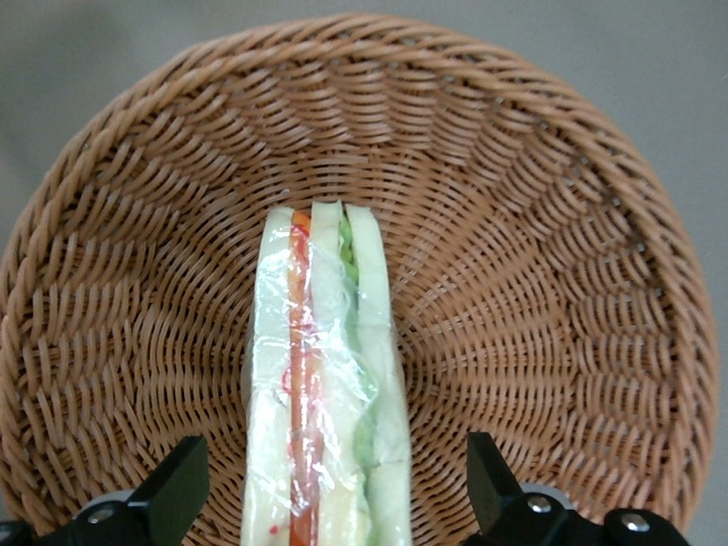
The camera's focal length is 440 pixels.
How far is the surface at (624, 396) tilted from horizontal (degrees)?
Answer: 58°
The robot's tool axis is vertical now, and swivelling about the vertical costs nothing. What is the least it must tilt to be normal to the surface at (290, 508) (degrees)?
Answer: 21°
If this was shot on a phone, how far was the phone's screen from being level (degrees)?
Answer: 5°
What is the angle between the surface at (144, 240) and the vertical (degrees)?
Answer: 31°
